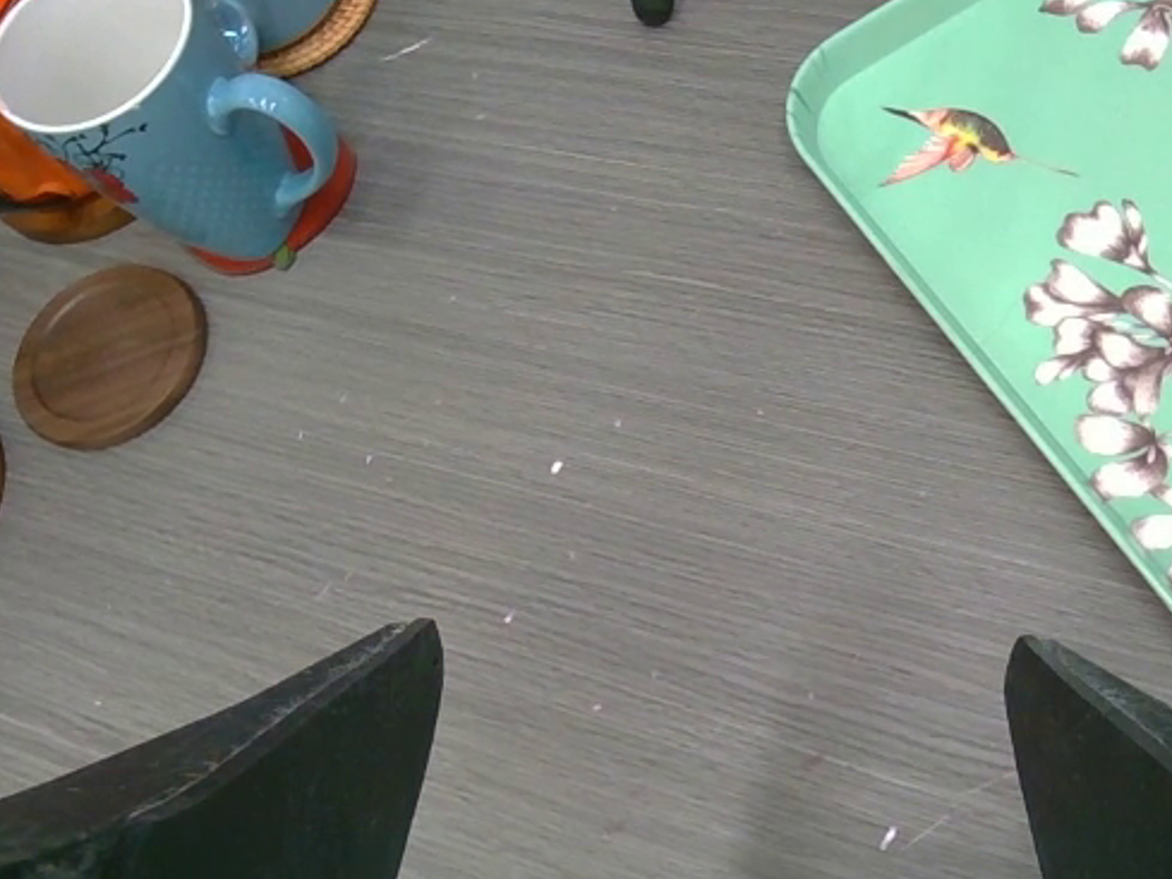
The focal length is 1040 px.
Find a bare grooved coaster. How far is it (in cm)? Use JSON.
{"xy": [111, 353], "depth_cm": 45.1}
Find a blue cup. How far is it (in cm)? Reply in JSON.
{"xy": [118, 82], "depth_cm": 39.5}
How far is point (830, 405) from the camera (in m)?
0.396
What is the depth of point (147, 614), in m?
0.412
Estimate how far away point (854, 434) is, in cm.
39.1
